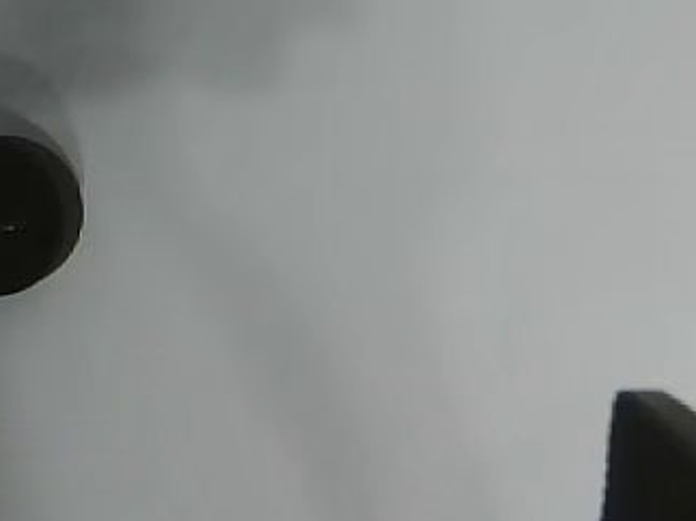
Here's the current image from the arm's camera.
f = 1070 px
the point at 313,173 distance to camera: 34.9cm
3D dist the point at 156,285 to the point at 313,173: 6.6cm
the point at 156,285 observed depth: 36.1cm
